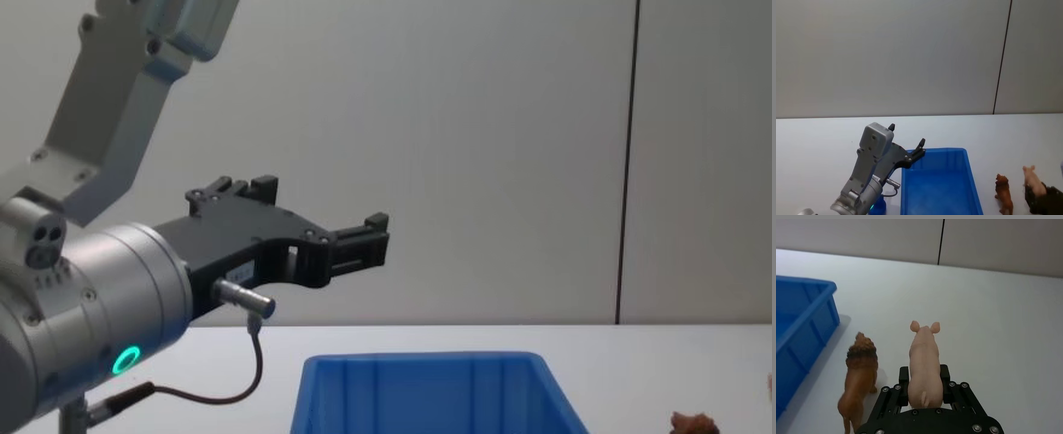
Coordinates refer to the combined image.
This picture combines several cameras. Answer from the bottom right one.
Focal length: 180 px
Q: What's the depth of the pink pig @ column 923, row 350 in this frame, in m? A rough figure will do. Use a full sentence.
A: The pink pig @ column 923, row 350 is at a depth of 0.16 metres.
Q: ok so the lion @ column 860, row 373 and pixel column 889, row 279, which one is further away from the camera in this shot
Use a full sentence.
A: As for the lion @ column 860, row 373 and pixel column 889, row 279, the farther away is pixel column 889, row 279.
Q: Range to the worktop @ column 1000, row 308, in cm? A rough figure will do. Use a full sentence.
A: The worktop @ column 1000, row 308 is at a depth of 37 centimetres.
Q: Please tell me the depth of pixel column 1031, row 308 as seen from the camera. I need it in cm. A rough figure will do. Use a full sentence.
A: Relative to the camera, pixel column 1031, row 308 sits at a depth of 38 centimetres.
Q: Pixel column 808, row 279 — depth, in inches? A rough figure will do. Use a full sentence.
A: The camera is separated from pixel column 808, row 279 by 11 inches.
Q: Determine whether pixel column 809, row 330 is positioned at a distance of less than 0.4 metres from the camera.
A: Yes.
